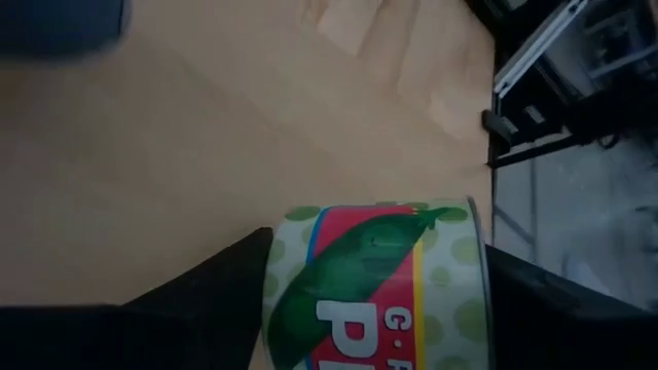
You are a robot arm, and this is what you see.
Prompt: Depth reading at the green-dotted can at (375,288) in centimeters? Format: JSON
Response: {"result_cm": 7.5}

